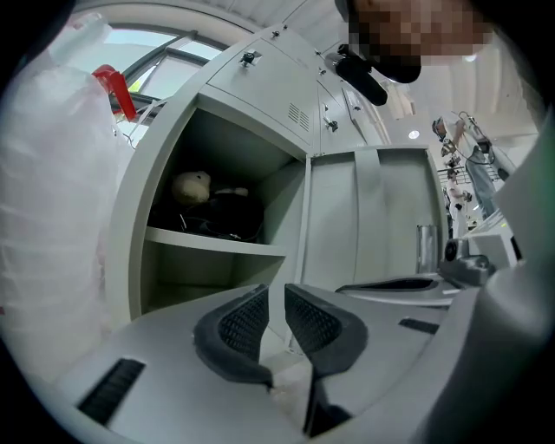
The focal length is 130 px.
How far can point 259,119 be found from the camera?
7.84 inches

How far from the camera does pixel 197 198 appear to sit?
10.85 inches

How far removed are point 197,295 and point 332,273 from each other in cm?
47.7

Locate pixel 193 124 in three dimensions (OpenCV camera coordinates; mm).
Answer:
(-175, -202, 208)

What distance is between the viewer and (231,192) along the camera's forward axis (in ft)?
1.228

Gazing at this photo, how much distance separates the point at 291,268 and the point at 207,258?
1.227ft

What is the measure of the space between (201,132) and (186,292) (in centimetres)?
51.4

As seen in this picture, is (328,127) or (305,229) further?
(328,127)

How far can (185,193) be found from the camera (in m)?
0.259

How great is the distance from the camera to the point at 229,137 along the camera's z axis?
25.4 cm

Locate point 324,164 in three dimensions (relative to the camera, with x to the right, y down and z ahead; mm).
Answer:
(101, -122, 259)

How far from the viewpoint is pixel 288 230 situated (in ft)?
1.007

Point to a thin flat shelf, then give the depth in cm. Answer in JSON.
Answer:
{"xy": [217, 243], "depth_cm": 20.1}

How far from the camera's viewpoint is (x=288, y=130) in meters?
0.240

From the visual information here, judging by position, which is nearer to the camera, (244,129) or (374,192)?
(374,192)

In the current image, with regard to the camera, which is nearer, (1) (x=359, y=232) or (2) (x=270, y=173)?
(1) (x=359, y=232)

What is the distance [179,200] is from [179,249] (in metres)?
0.249

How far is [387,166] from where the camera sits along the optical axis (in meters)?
0.190
